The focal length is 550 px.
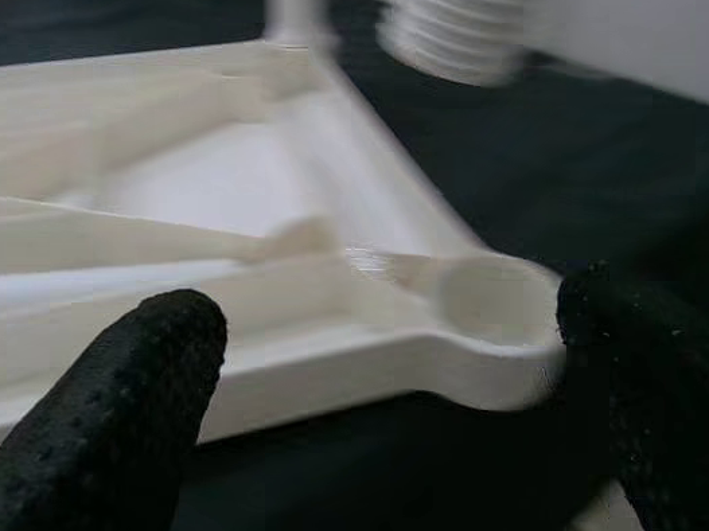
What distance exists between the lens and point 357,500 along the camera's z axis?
19.0 cm

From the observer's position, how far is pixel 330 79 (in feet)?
1.377

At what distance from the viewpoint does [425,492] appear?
0.202 m

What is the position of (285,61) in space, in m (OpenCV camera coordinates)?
(-0.054, -0.160, 0.426)

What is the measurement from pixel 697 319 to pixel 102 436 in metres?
0.077

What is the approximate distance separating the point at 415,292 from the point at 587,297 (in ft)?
0.423

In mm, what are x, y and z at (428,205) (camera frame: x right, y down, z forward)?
(36, -30, 269)

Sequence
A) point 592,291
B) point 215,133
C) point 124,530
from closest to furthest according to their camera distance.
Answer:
point 124,530
point 592,291
point 215,133

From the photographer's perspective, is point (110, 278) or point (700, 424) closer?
point (700, 424)

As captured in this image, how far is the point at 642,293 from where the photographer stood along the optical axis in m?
0.082

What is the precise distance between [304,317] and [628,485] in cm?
15.8

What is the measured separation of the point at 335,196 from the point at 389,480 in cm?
16.6

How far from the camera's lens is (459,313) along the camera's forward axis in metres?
0.209

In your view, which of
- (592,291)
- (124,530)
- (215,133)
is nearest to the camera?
(124,530)

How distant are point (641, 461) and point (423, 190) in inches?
8.30

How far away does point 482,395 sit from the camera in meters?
0.192

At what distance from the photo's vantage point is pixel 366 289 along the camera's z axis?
220mm

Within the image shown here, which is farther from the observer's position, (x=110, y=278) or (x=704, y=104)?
(x=704, y=104)

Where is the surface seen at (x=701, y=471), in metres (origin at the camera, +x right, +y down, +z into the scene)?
(0.042, 0.025, 0.066)

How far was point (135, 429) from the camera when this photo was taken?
67 mm

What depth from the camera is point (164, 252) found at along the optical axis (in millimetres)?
249

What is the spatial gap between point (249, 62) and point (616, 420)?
1.345ft

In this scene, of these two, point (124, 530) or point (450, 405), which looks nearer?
point (124, 530)
